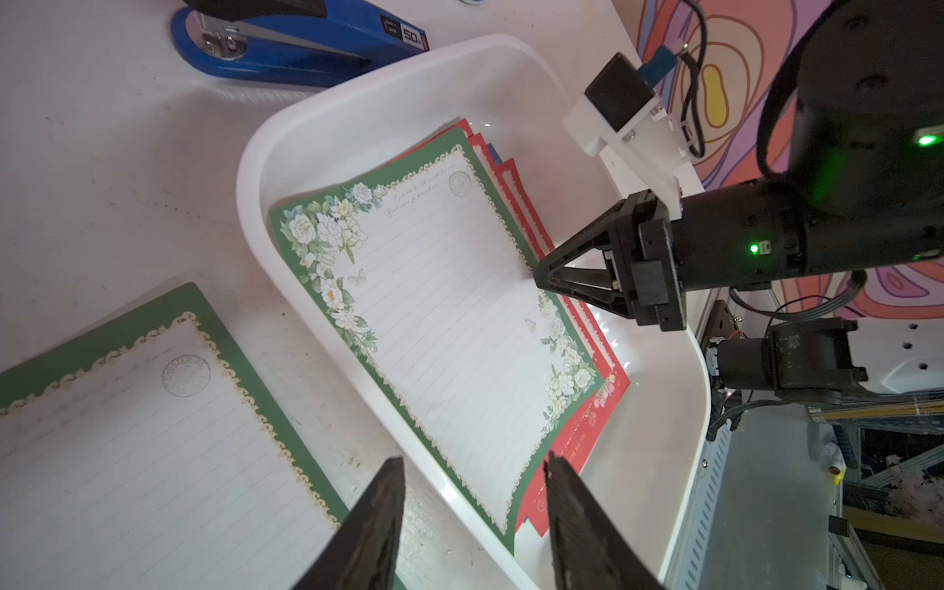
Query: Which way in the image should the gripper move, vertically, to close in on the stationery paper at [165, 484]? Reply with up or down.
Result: down
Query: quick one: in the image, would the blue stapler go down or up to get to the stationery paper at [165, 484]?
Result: down
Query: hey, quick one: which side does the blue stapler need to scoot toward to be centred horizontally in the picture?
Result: right
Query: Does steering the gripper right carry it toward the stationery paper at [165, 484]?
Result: no
